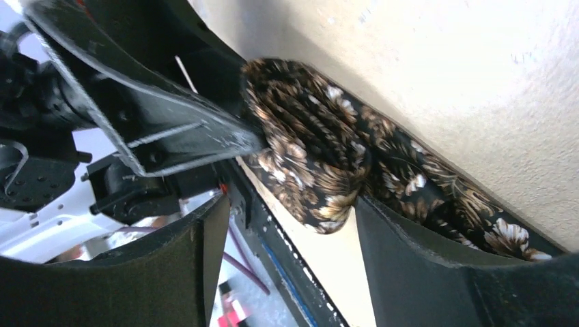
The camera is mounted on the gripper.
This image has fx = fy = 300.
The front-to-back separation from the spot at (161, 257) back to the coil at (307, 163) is 0.06 m.
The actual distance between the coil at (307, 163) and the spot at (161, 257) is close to 0.08 m.
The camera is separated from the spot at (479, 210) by 0.11 m.
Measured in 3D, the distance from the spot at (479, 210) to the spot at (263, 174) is 0.11 m.
